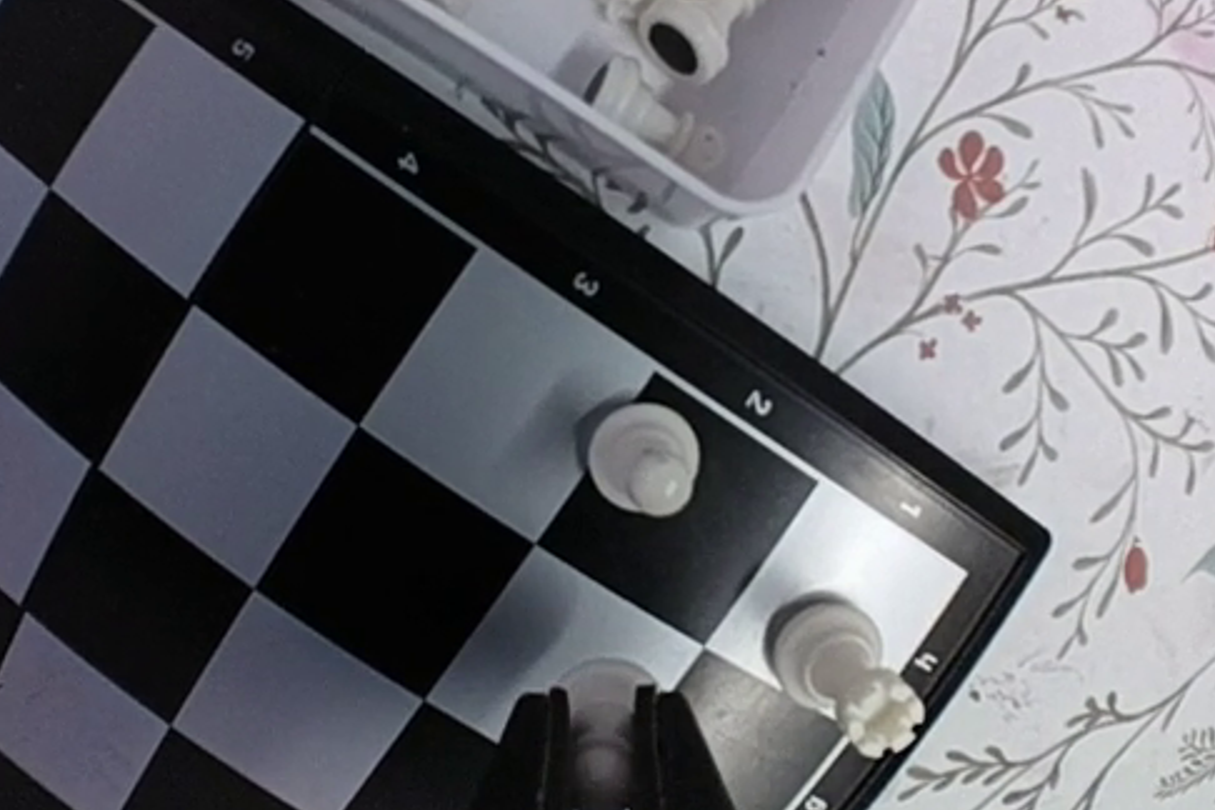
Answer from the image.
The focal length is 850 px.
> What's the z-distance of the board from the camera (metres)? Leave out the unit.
0.119
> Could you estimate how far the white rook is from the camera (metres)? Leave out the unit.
0.112
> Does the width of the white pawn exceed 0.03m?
Nope
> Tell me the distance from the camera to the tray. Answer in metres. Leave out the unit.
0.116
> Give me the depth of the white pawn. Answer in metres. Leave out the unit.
0.119
